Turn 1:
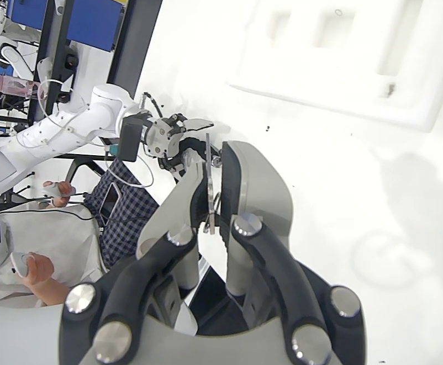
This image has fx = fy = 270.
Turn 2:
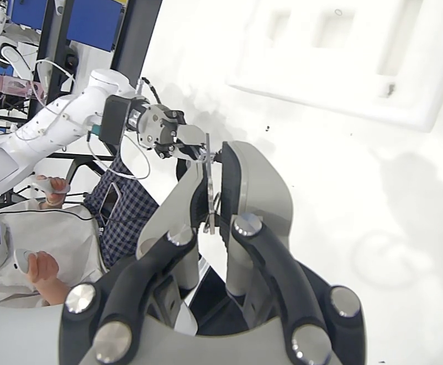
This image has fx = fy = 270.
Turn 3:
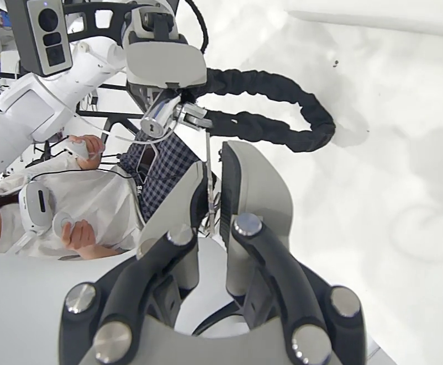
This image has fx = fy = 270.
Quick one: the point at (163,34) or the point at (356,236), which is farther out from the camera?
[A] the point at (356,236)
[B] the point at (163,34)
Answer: A
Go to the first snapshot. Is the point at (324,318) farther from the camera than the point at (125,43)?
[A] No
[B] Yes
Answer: A
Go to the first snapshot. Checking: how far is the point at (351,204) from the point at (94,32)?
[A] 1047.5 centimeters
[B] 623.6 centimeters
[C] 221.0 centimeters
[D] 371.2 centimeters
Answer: C
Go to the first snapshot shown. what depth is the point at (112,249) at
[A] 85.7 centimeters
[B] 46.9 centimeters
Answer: A
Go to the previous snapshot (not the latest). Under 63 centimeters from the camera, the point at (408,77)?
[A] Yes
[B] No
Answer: A
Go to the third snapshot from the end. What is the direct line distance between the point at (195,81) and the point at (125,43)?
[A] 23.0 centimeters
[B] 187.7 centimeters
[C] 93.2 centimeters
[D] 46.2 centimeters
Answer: C
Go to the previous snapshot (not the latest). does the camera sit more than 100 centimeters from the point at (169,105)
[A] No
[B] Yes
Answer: A
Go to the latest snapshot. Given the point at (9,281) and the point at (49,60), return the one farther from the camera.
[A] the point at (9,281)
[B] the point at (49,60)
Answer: A
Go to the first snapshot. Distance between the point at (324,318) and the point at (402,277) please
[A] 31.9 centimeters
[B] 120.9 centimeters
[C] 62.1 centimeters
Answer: A
